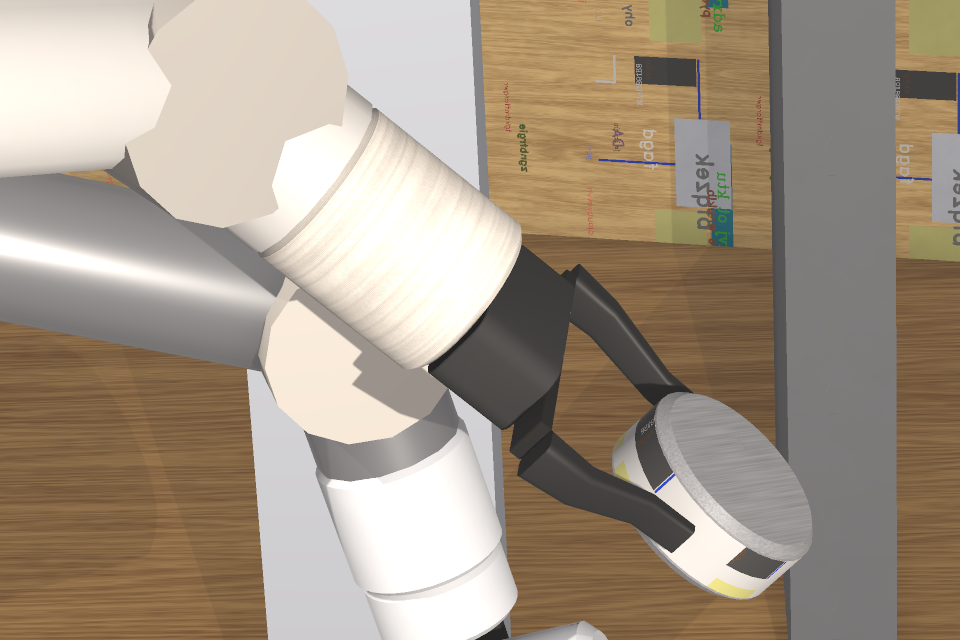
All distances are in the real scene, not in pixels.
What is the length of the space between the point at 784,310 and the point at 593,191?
1.068m

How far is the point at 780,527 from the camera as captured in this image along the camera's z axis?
61.88 inches

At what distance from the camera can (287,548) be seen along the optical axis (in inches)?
130.27

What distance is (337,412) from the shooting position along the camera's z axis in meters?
1.751

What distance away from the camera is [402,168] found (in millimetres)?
1514

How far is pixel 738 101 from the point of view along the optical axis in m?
4.387

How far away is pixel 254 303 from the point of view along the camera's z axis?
1.733 m

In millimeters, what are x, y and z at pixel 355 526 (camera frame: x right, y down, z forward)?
(-57, 94, 1795)

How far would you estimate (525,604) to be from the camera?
3723mm

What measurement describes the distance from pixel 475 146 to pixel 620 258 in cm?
131.1

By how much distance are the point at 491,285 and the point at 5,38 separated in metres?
0.236

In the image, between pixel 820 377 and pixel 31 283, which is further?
pixel 820 377

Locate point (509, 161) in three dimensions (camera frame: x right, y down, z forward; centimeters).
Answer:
(3.4, -18.1, 449.3)

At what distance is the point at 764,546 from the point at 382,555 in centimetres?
28.7

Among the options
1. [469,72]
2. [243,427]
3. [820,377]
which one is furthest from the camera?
[243,427]

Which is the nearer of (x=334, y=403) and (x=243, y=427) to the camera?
(x=334, y=403)

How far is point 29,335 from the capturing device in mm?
4334
